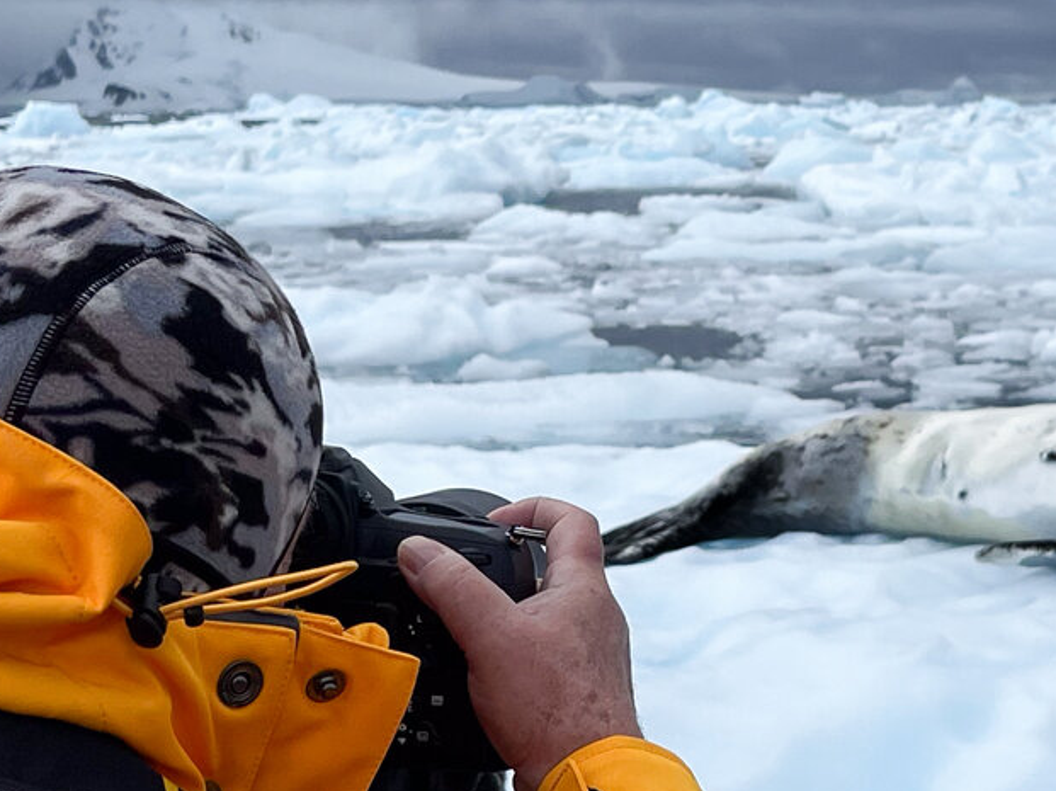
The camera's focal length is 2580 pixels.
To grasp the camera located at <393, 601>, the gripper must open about 11.4 cm.
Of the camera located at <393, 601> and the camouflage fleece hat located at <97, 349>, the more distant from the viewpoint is the camera.
